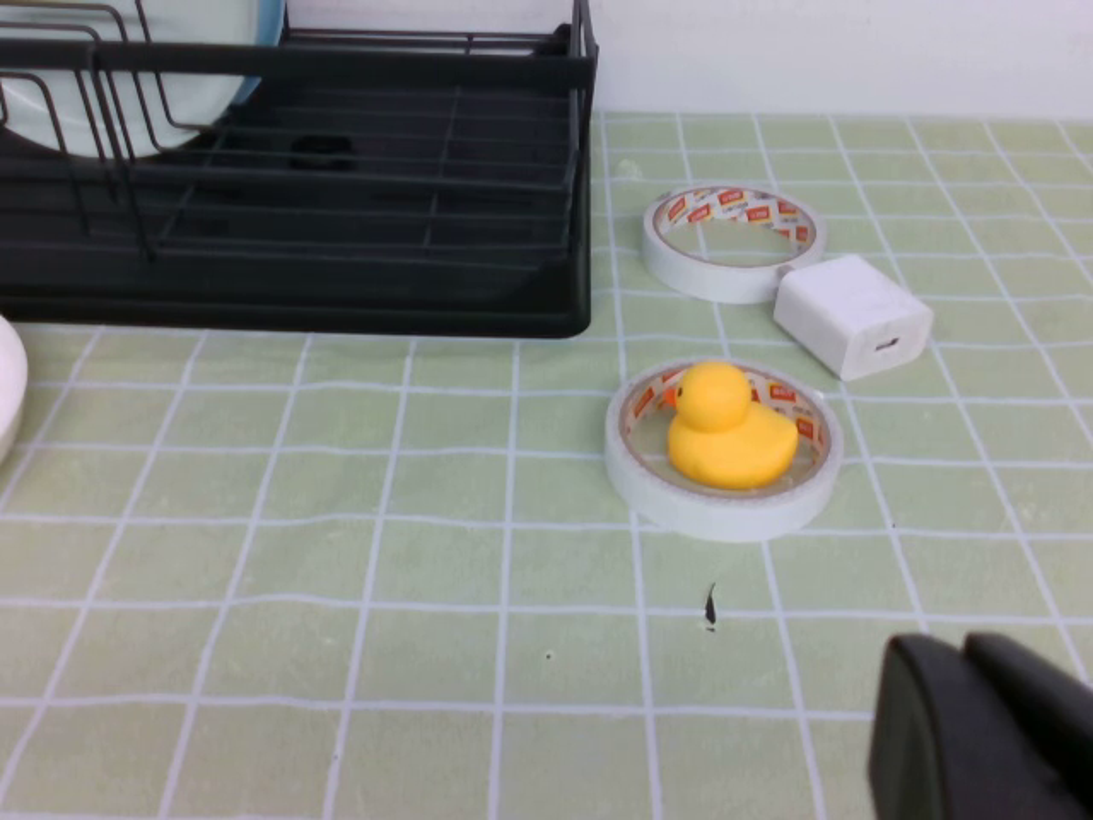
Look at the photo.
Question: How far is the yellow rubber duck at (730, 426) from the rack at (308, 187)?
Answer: 25.8 centimetres

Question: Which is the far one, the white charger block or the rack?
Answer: the rack

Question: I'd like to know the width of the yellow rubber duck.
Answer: 5.2 centimetres

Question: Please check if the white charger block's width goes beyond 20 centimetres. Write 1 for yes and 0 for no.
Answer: 0

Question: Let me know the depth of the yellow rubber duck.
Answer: 40.7 centimetres

